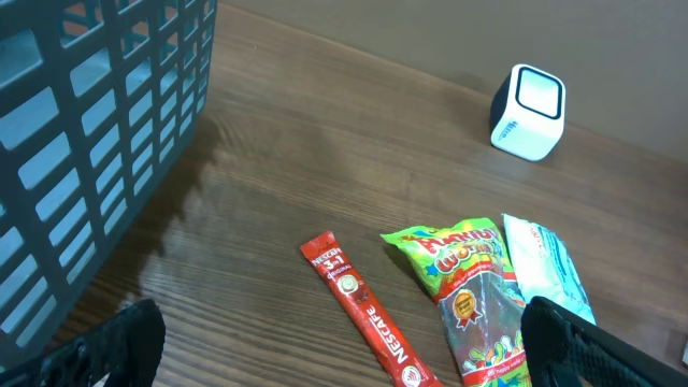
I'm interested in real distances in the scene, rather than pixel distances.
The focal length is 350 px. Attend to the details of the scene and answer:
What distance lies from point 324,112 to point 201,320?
302 mm

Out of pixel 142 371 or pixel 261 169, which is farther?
pixel 261 169

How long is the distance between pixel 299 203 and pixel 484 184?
0.251 metres

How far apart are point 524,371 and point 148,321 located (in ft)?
0.903

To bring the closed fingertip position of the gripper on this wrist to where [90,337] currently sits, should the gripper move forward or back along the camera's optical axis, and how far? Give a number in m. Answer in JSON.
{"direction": "back", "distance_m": 0.026}

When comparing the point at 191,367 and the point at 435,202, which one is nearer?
the point at 191,367

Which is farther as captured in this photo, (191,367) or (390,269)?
(390,269)

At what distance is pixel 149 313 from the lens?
0.283 ft

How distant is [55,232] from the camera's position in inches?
6.60

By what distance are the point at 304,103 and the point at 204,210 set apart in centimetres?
21.4

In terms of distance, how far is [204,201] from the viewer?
0.326 m

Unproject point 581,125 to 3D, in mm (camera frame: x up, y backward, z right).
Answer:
(131, -654, 447)

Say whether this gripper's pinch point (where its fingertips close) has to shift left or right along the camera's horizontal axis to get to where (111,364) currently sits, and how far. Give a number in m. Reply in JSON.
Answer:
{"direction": "left", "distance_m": 0.048}

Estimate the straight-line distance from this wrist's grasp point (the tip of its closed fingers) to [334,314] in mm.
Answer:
204

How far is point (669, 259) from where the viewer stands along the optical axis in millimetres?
456

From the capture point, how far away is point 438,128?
0.513 meters

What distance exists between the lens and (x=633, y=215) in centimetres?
50.2

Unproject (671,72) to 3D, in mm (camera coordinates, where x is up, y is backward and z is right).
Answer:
(198, -562, 531)

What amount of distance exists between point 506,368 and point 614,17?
55.5cm

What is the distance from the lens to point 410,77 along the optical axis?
1.952ft

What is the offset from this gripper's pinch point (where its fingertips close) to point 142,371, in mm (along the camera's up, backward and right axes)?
(-9, 12, -48)

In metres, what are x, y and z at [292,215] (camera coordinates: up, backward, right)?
(-0.021, -0.342, -0.051)

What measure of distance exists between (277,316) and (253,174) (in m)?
0.152

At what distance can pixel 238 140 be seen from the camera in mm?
390

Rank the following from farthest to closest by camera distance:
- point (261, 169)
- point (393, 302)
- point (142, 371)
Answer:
point (261, 169) > point (393, 302) > point (142, 371)

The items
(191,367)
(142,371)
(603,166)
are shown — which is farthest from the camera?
(603,166)

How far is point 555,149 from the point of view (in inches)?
22.28
